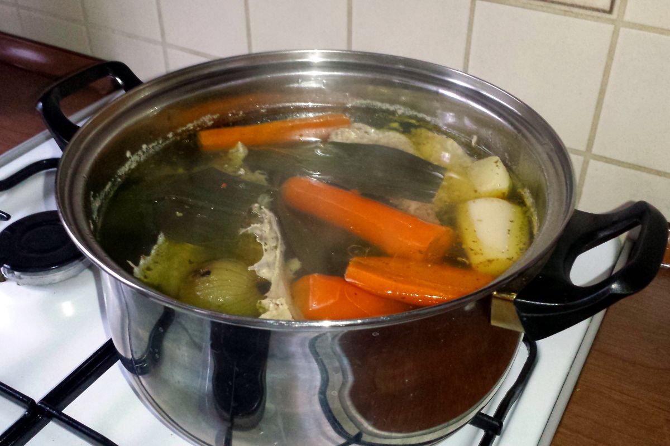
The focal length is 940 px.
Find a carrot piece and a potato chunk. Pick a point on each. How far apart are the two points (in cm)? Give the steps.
Carrot piece: at (368, 220), depth ≈ 51.7 cm
Potato chunk: at (492, 233), depth ≈ 50.9 cm
Difference in the image plane ≈ 6.7 cm
Depth difference = 51.7 − 50.9 = 0.8 cm
Total distance = √(difference in the image plane² + depth difference²) = √(6.7² + 0.8²) = 6.7 cm
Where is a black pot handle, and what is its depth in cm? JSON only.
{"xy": [585, 302], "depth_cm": 40.8}
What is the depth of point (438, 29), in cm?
60.0
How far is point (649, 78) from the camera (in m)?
0.550
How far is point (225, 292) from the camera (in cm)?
46.7
